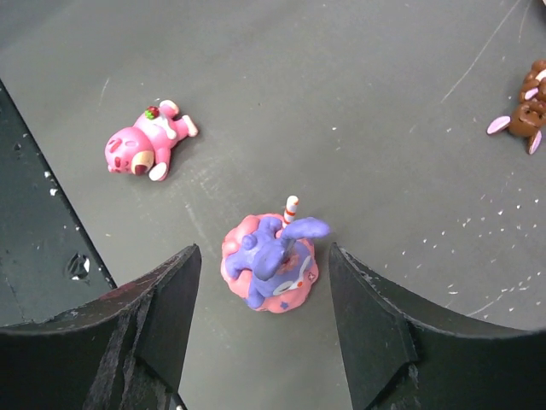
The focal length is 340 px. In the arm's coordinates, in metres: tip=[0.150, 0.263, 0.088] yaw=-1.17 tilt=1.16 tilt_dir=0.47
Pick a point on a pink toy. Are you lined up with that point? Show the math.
Pink toy: pixel (139, 149)
Spot straight below the gripper: (267, 256)
Gap right in the image ≈ -0.093 m
Gap up in the image ≈ 0.077 m
Image right, in the arm's axes = (cos(yaw), sin(yaw)) = (cos(-1.17), sin(-1.17)) = (0.390, -0.921)
Image up, in the arm's axes = (-sin(yaw), cos(yaw)) = (0.921, 0.390)
Move = gap right · image right + gap up · image up = -0.093 · (0.390, -0.921) + 0.077 · (0.921, 0.390) = (0.035, 0.116) m
Goal = tip + move = (0.150, 0.263) + (0.035, 0.116) = (0.185, 0.379) m
Length of the move = √(0.035² + 0.116²) = 0.121 m
Lined up (within 0.02 m)? 0.121 ≥ 0.02, so no
